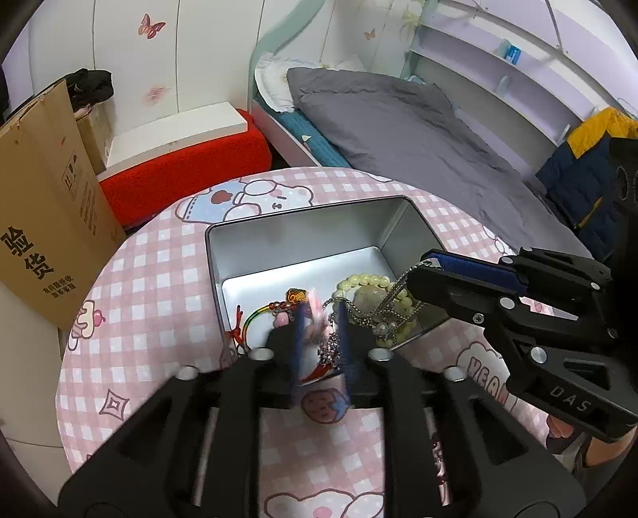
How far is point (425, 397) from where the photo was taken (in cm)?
6.3

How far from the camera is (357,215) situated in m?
0.170

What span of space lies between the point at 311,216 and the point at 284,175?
0.125 m

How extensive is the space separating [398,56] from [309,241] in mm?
1819

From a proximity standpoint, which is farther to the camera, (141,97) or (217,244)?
(141,97)

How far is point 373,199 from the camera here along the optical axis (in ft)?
0.534

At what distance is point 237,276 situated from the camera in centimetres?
17.8

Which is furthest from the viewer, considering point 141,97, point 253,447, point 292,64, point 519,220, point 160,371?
point 292,64

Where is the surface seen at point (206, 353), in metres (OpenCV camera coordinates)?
(-0.078, 0.073, 0.143)

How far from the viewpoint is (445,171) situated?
2.448ft

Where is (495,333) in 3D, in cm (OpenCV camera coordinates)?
(6.7, 3.4, 7.3)

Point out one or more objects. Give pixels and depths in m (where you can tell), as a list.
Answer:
- pale green bead bracelet (375, 281)
- red knot (237, 332): 0.153 m
- pink charm (315, 307)

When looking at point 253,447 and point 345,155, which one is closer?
point 253,447

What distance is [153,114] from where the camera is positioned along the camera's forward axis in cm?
85.1

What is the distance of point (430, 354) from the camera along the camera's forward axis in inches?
6.76

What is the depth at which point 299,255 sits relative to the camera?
18.8 centimetres

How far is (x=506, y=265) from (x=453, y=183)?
731mm

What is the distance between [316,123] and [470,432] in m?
0.976
